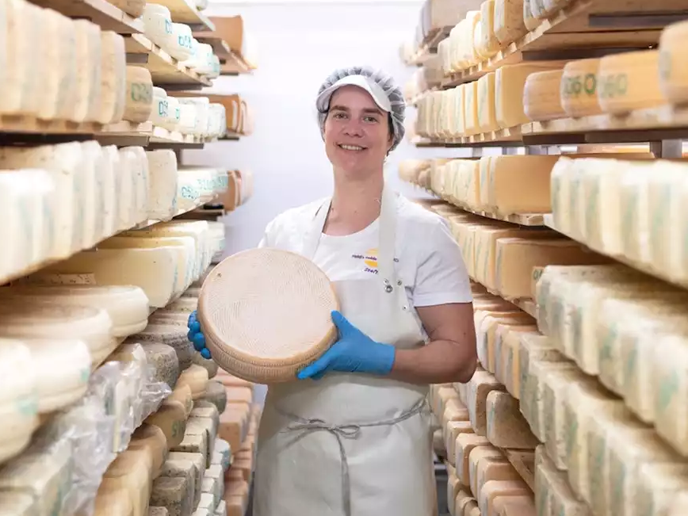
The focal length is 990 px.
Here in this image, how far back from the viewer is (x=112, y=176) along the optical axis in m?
2.15

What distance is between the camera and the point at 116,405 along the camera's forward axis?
6.82 feet

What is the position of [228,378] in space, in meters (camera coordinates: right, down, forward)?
(-0.68, 0.71, 5.82)

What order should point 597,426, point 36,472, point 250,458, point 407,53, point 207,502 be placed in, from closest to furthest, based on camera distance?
1. point 36,472
2. point 597,426
3. point 207,502
4. point 250,458
5. point 407,53

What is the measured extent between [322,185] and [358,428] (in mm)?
4415

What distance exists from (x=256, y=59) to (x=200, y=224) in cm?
286

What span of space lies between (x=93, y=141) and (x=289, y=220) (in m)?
0.93

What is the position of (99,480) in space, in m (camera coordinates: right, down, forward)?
(-0.46, 0.42, 1.86)

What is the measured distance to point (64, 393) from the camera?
1623 millimetres

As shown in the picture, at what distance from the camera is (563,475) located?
248 centimetres

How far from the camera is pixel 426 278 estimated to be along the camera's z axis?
2.70m

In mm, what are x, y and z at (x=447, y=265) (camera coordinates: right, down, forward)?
(281, 19, 2697)

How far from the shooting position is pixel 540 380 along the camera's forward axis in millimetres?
2465

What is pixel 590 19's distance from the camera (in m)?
2.58

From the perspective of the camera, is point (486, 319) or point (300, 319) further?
point (486, 319)

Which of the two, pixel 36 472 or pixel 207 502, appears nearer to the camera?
pixel 36 472

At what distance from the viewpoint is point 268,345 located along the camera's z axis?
248cm

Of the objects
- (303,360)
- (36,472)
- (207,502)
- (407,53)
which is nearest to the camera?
(36,472)

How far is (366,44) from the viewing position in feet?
22.9

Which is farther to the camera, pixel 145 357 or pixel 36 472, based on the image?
pixel 145 357

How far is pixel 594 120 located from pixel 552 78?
54 centimetres

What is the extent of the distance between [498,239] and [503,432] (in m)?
0.68

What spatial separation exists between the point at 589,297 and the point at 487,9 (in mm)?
1898
